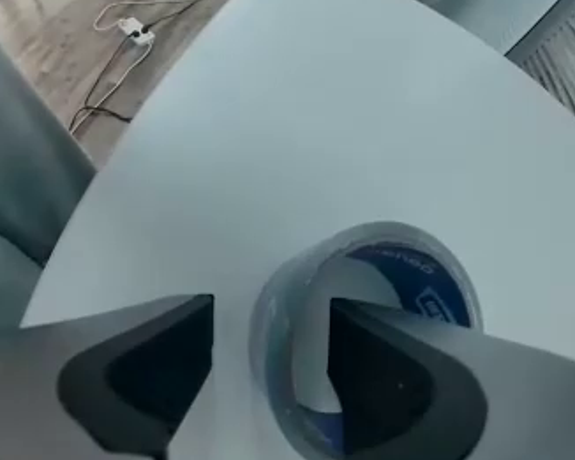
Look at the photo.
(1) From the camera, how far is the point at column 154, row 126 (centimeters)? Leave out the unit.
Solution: 13.5
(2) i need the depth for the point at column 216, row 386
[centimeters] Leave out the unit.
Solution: 12.3
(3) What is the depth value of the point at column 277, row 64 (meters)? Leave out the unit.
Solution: 0.167
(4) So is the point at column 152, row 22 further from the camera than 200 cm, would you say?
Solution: nope
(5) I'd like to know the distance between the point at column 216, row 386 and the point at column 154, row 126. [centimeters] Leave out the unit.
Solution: 14.3
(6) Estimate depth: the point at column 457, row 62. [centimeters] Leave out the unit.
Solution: 22.7
